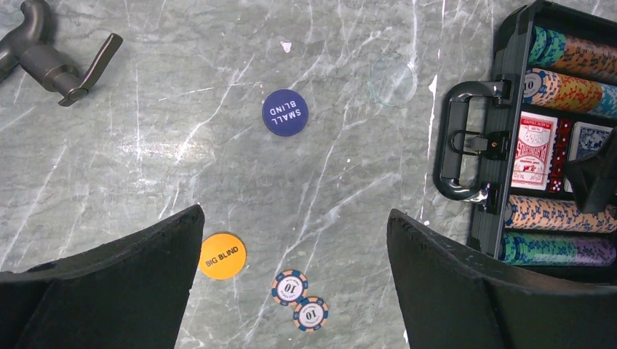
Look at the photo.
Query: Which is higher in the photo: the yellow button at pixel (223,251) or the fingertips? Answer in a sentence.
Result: In the photo, the fingertips appear higher than the yellow button at pixel (223,251).
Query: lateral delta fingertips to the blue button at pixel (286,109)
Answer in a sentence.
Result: Seen from the wrist camera, the blue button at pixel (286,109) is offset from the fingertips by 1.8 cm to the left.
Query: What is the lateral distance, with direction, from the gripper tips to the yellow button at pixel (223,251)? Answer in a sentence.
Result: Relative to the jaws, the side-to-side position of the yellow button at pixel (223,251) is 8.0 cm to the left.
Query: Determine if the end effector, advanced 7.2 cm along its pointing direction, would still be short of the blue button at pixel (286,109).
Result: yes
